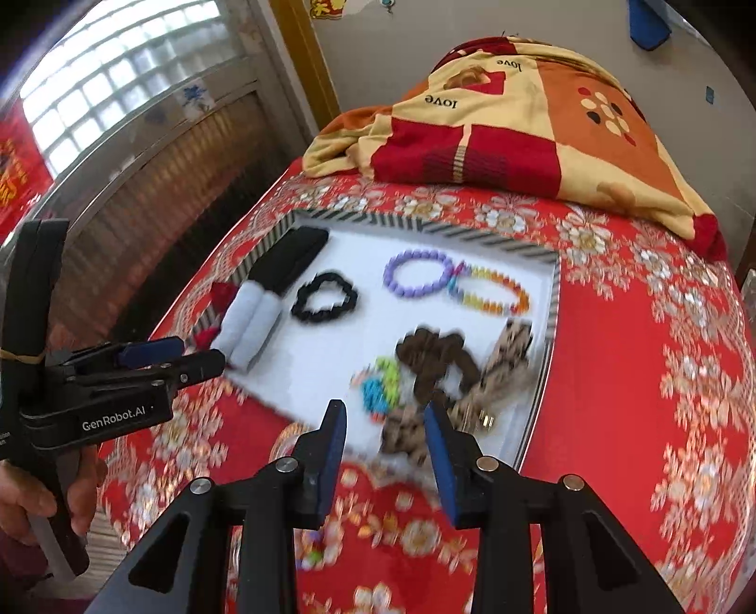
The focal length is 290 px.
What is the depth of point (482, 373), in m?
0.20
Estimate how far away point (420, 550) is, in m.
0.16
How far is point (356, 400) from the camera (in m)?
0.23
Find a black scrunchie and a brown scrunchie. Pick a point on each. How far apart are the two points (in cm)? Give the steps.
Black scrunchie: pixel (300, 312), depth ≈ 28.1 cm
Brown scrunchie: pixel (429, 354), depth ≈ 22.4 cm
Gap across the image ≈ 12.3 cm
Depth gap = 28.1 - 22.4 = 5.7 cm
Distance = √(gap across the image² + depth gap²) = √(12.3² + 5.7²) = 13.6 cm
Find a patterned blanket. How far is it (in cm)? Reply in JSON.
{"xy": [523, 116], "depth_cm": 31.0}
